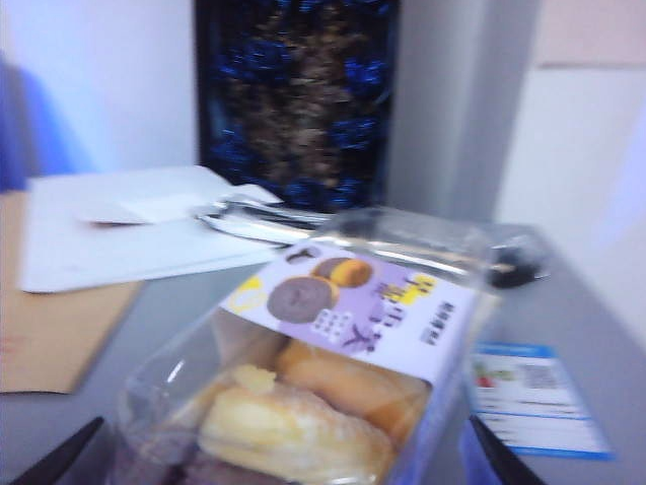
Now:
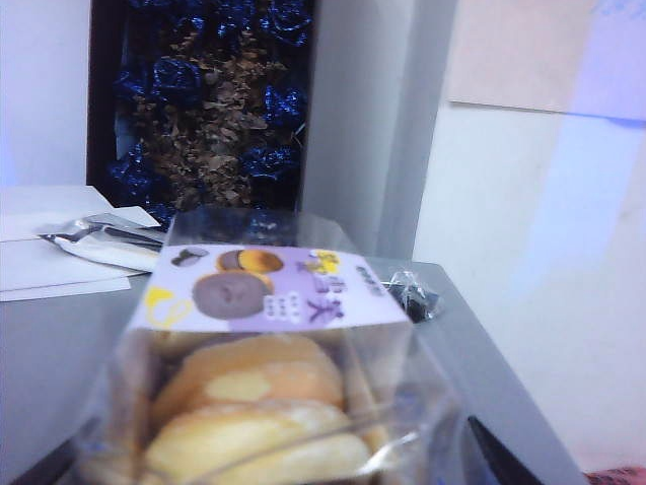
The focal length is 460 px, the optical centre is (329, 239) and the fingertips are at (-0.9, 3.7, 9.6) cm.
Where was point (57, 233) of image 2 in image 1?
[204, 213]
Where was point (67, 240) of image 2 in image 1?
[215, 219]
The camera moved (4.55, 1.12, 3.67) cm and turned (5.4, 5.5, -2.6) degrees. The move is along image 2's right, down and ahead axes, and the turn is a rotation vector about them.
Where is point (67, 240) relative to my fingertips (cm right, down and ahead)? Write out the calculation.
Match in image 1: (215, 219)
Lens distortion: small
Corrected for the turn = (215, 219) rotated by (-5.4, -5.5, 2.6) degrees = (167, 256)
Shift in x = 167 - 67 = 100 px
Pixels from centre = 167 - 329 = -162 px
Depth = (focal length * move right - pixels from centre * move ahead) / shift = (460 * 4.55 - (-162) * 3.67) / 100 = (2093 - (-594.54)) / 100 = 2687.54 / 100 = 26.9 cm
Right of the camera: about -15.2 cm
Down from the camera: about 0.1 cm
Offset = (right, down, depth) - fingertips = (-15.2, 0.1, 26.9) - (-0.9, 3.7, 9.6) = (-14.3, -3.6, 17.3) cm
Between the fingers? no
